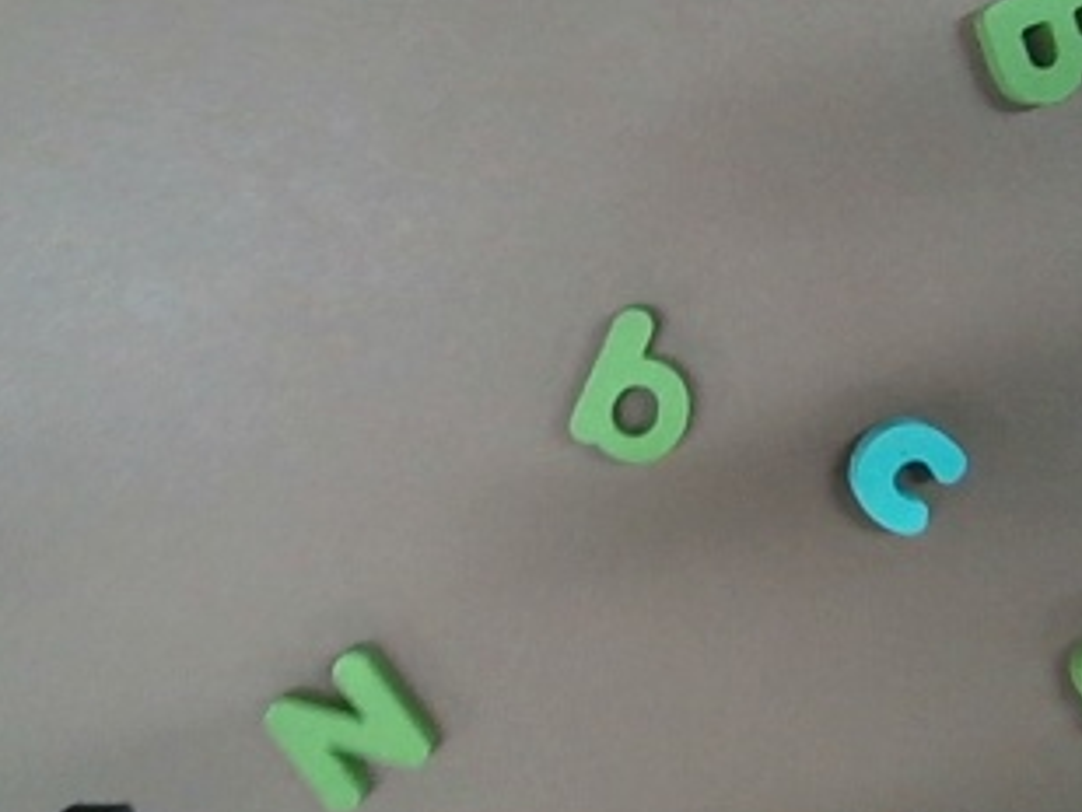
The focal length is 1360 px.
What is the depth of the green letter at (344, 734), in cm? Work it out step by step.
True size ~ 3.3 cm
Opposite edges: (297, 767), (407, 692)
Apparent size = sqrt((407 - 297)**2 + (767 - 692)**2) = 133 px
Depth = focal length * true size / apparent size = 1360 * 3.3 / 133 = 33.7 cm
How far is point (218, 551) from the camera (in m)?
0.32
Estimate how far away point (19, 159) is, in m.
0.31
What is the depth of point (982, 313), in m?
0.31
